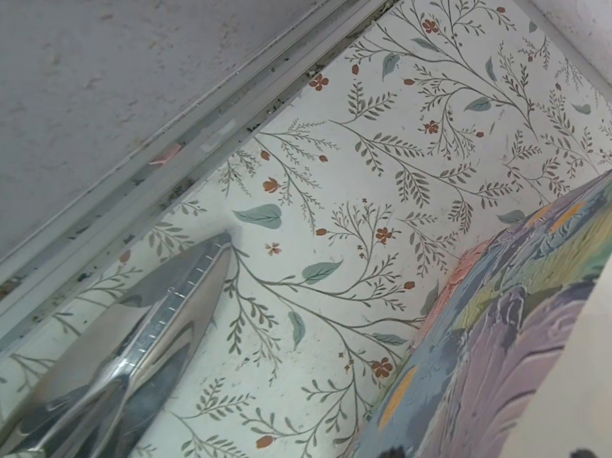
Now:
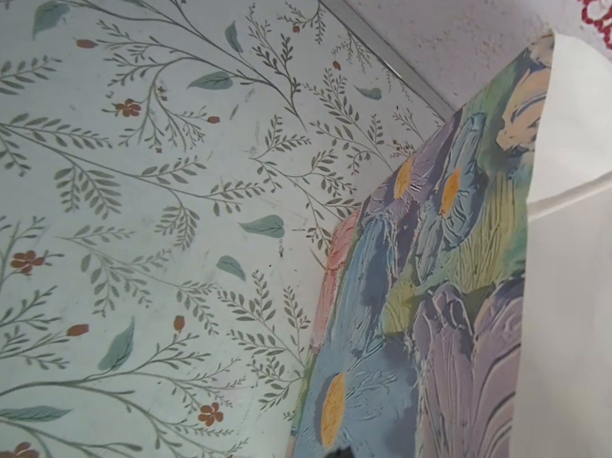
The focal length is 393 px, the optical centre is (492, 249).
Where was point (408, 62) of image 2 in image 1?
[606, 79]
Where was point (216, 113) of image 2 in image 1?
[481, 130]
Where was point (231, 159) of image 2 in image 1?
[491, 165]
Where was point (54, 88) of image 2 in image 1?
[393, 114]
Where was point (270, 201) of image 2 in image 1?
[515, 198]
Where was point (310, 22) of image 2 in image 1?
[539, 52]
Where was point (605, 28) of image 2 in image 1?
out of view
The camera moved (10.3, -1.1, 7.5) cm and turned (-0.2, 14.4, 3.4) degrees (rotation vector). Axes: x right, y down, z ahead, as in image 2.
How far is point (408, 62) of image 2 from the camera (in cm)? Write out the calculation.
Same point in image 1: (606, 79)
Lens distortion: small, but non-square pixels can throw off triangulation
Depth ≈ 45.7 cm
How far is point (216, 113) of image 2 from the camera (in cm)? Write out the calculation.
Same point in image 1: (481, 130)
Lens distortion: small, but non-square pixels can throw off triangulation
Depth ≈ 31.3 cm
